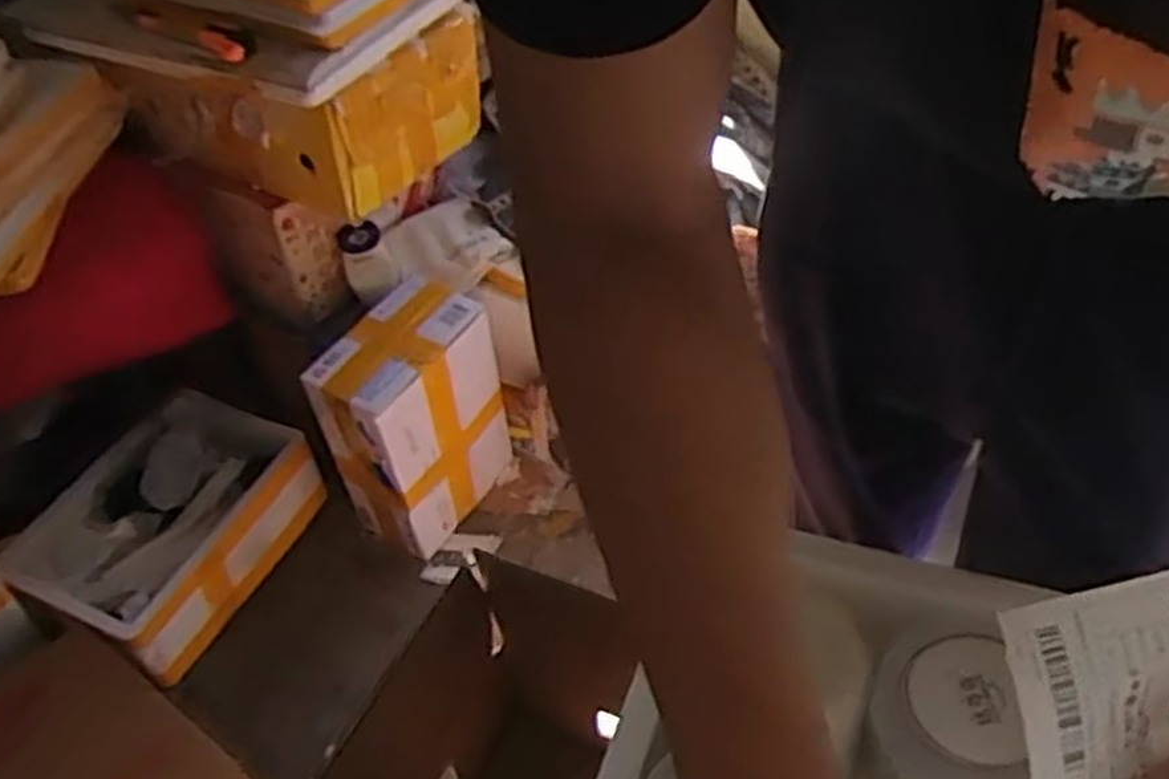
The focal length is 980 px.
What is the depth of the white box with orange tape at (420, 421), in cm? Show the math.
Edge pixels: (366, 311), (457, 528)
Physical size ≈ 29.7 cm
Size in the image = √((457 − 366)² + (528 − 311)²) = 235 px
Distance = focal length × physical size / size in the image = 980 × 29.7 / 235 = 123.9 cm
